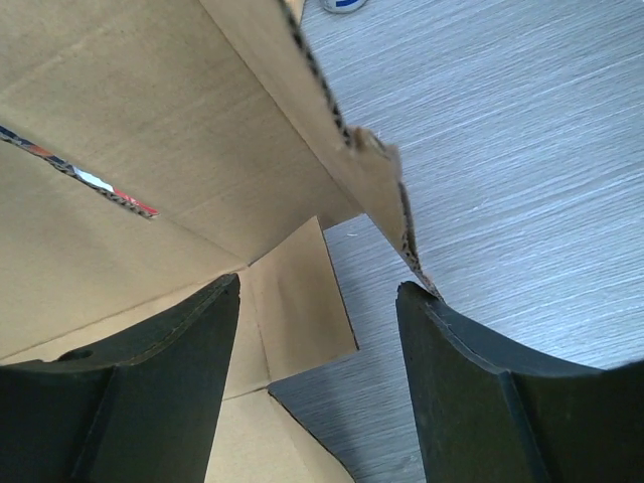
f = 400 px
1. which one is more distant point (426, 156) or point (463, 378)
point (426, 156)
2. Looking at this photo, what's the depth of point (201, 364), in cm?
10.8
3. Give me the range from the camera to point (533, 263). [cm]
28.3
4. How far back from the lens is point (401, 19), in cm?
35.7
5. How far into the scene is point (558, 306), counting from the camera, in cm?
27.3
